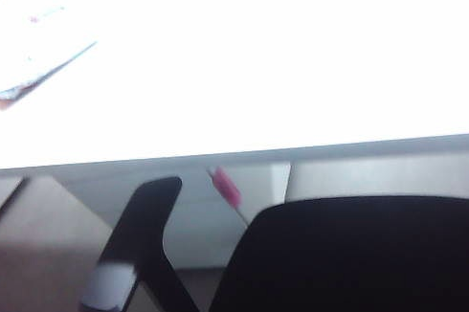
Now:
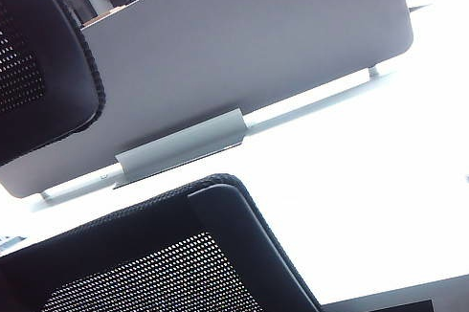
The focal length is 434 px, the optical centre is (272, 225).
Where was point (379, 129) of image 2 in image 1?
out of view
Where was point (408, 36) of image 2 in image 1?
out of view
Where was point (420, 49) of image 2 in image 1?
out of view
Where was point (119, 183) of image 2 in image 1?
out of view
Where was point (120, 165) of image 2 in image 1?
out of view
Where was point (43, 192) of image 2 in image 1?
out of view
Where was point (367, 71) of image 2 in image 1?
out of view
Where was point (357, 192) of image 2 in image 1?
out of view
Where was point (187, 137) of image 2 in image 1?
out of view
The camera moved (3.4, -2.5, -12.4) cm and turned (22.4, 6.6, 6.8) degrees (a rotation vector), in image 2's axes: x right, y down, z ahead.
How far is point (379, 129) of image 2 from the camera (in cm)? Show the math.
Same point in image 1: out of view, so can't triangulate
Depth ≈ 78.1 cm
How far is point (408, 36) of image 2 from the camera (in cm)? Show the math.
Same point in image 1: out of view, so can't triangulate
Depth ≈ 95.4 cm
